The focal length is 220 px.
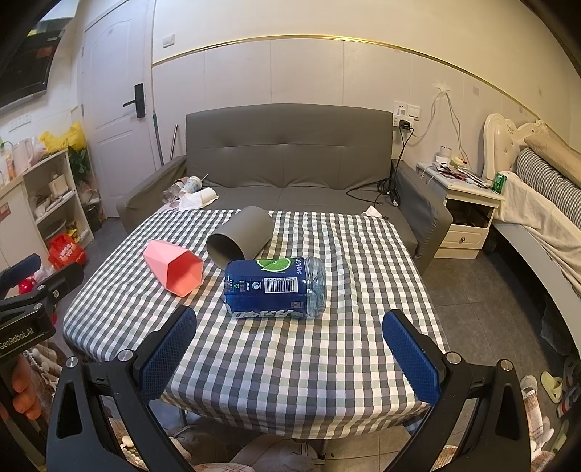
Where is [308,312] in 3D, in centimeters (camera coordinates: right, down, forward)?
(2.0, 7.4, 23.1)

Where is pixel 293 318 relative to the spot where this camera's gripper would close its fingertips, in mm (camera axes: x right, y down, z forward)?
(3, 54, 130)

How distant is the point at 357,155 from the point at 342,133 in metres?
0.138

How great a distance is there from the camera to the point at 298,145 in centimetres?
106.4

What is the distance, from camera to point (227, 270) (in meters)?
0.239

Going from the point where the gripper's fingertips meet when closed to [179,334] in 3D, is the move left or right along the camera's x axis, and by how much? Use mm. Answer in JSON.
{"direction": "left", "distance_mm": 51}

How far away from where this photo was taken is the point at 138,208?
838mm

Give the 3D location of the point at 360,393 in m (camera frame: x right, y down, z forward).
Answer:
(0.069, 0.147, 0.177)

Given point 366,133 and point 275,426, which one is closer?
point 275,426

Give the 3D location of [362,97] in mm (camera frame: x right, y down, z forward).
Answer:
(395, -792, 978)

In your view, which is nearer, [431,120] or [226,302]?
[226,302]

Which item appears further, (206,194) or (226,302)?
(206,194)

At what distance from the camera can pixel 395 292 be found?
0.944 feet

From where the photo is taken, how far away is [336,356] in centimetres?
21.5

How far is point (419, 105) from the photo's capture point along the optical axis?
940 mm

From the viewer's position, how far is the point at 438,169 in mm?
967

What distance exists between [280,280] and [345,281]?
117mm

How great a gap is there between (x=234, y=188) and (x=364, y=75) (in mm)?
956

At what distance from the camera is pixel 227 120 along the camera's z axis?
103.4 centimetres

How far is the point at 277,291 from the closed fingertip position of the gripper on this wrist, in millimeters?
96

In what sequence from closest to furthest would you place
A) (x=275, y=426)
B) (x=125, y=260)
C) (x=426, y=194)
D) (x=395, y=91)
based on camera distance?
(x=275, y=426) → (x=125, y=260) → (x=426, y=194) → (x=395, y=91)

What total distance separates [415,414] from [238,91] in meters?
1.413

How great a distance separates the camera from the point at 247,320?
25.6cm

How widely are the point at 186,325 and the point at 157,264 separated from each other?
0.216m

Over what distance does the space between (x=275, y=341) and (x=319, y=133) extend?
1050 millimetres

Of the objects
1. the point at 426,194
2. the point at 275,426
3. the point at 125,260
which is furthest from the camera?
the point at 426,194

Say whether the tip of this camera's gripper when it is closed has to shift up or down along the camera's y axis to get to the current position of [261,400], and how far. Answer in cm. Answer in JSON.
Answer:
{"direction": "down", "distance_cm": 11.2}
